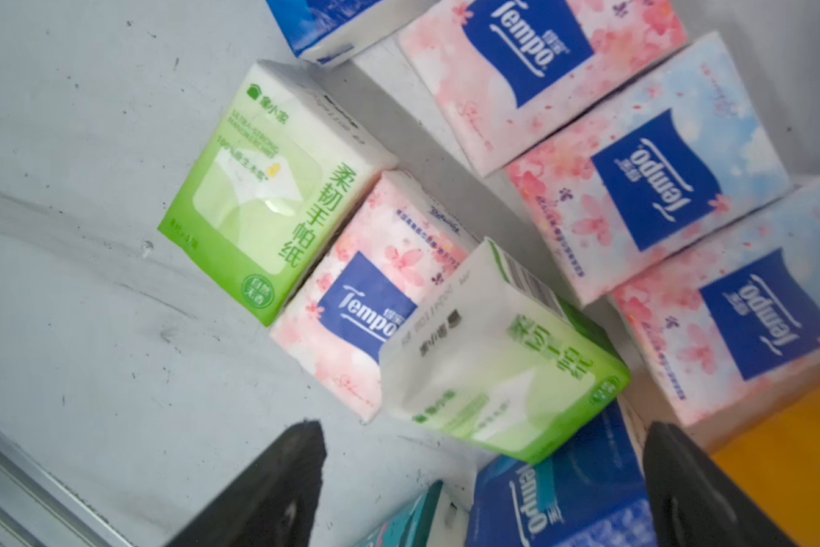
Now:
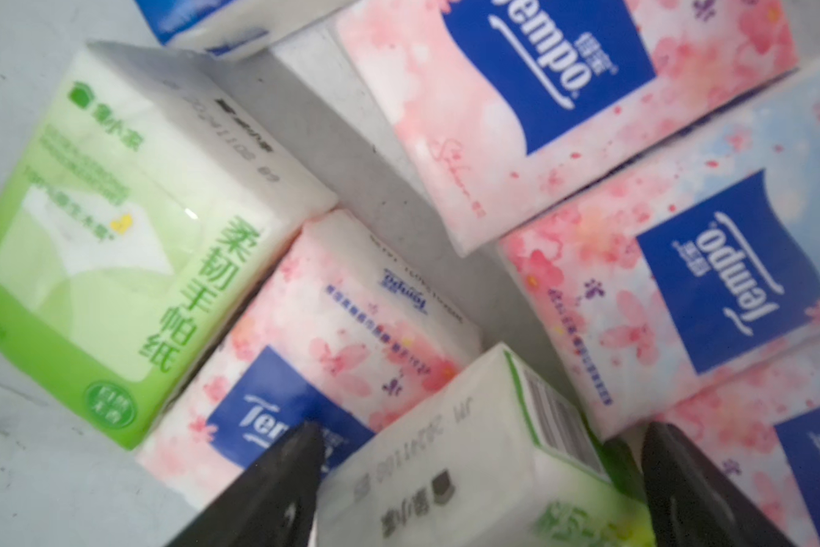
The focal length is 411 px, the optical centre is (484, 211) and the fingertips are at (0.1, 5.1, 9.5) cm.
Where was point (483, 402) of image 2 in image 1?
[475, 269]
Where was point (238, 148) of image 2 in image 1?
[340, 123]
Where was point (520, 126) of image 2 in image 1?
[512, 90]
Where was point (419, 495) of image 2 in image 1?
[441, 328]
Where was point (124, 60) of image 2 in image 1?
[276, 70]
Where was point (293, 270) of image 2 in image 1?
[375, 200]
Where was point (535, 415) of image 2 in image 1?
[508, 271]
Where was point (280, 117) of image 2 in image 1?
[359, 106]
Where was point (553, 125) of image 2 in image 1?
[532, 88]
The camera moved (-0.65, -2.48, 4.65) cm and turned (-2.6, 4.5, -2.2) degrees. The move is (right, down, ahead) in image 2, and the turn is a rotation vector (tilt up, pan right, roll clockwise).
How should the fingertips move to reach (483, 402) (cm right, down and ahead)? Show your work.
In image 1: (475, 269)
Lens distortion: small
With the camera's turn undone = (475, 269) rotated by (2.6, -4.5, 2.2) degrees = (441, 249)
Parallax in y = 249 - 402 = -153 px
Pixels from centre = 249 - 211 = 38 px
Depth = (focal length × move down - pixels from centre × move ahead) / parallax = (411 × (-2.48) - 38 × 4.65) / (-153) = (-1019.28 - 176.7) / (-153) = -1195.98 / (-153) = 7.8 cm
Right of the camera ≈ 0.0 cm
Down from the camera ≈ 3.4 cm
Offset = (right, down, depth) - fingertips = (0.0, 3.4, 7.8) - (0.1, 5.1, 9.5) = (-0.1, -1.7, -1.7) cm
Between the fingers? no
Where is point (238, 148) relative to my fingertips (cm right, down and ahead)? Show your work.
In image 1: (340, 123)
Lens distortion: small
With the camera's turn undone = (340, 123) rotated by (2.6, -4.5, 2.2) degrees = (305, 94)
Parallax in x = 305 - 238 = 67 px
Pixels from centre = 305 - 484 = -179 px
Depth = (focal length × move right - pixels from centre × move ahead) / parallax = (411 × (-0.65) - (-179) × 4.65) / 67 = (-267.15 - (-832.35)) / 67 = 565.2 / 67 = 8.4 cm
Right of the camera = (x - centre x) × depth / focal length = (238 - 484) × 8.4 / 411 = -5.0 cm
Down from the camera = (y - centre y) × depth / focal length = (148 - 211) × 8.4 / 411 = -1.3 cm
Offset = (right, down, depth) - fingertips = (-5.0, -1.3, 8.4) - (0.1, 5.1, 9.5) = (-5.1, -6.4, -1.1) cm
Between the fingers? no
